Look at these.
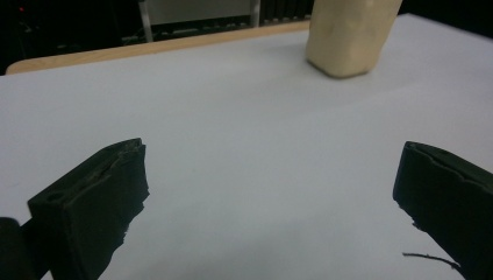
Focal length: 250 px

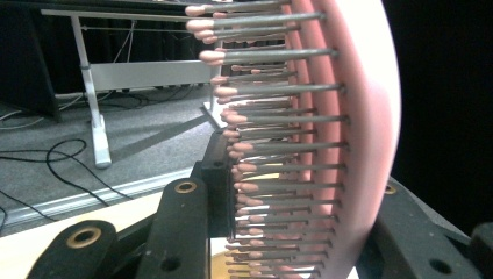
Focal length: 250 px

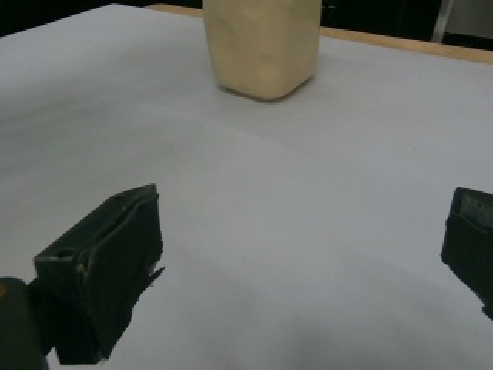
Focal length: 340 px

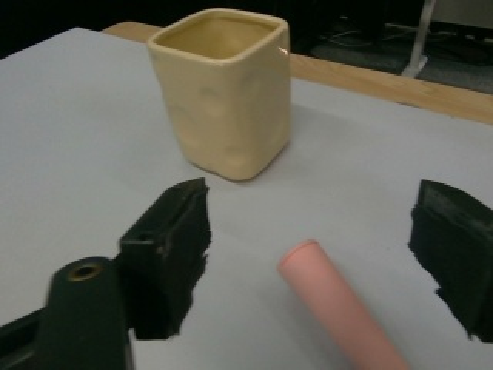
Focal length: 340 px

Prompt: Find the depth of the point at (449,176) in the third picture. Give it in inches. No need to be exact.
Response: 8 in

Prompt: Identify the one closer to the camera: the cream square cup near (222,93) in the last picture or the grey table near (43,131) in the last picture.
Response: the cream square cup

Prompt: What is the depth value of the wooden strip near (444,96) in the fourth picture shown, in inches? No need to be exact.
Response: 15 in

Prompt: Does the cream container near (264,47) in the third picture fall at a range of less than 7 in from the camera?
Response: no

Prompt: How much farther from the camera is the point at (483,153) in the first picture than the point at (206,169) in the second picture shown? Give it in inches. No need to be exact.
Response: 6 in

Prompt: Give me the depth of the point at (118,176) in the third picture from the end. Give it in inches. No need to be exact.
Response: 49 in

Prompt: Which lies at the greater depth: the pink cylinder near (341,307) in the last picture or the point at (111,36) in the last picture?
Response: the point at (111,36) in the last picture

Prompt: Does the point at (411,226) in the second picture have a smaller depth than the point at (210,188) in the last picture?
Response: yes

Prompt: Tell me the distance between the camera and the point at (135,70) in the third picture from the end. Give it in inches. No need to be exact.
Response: 57 in

